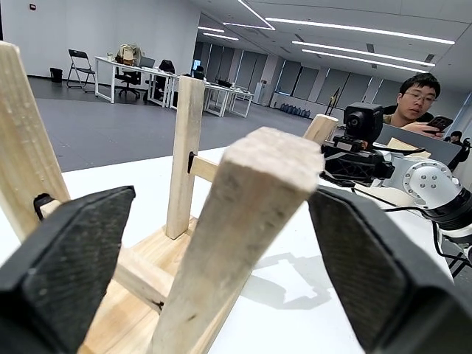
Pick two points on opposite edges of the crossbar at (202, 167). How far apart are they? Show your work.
Actual span ≈ 2.4 cm
Edge pixels: (199, 177), (206, 159)
Apparent span = √((206 − 199)² + (177 − 159)²) = 19 px
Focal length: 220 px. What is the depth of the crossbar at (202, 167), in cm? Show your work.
Distance from the camera = focal length × actual span / apparent span = 220 × 2.4 / 19 = 27.8 cm
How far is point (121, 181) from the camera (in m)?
0.46
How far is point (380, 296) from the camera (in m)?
0.06
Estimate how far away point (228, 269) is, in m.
0.10
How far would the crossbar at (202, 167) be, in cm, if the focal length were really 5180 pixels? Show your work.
Distance from the camera = focal length × actual span / apparent span = 5180 × 2.4 / 19 = 654.3 cm
